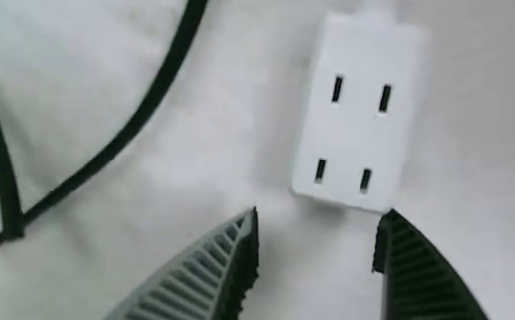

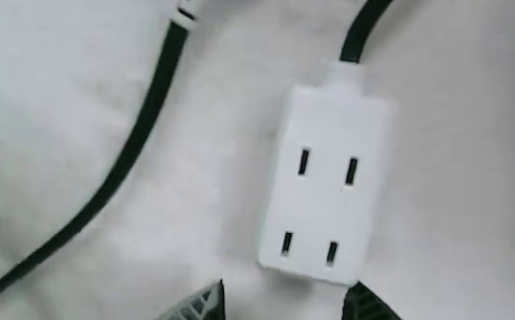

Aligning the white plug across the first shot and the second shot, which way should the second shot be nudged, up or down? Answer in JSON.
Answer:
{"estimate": "up"}
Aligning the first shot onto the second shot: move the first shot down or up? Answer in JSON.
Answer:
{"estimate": "down"}
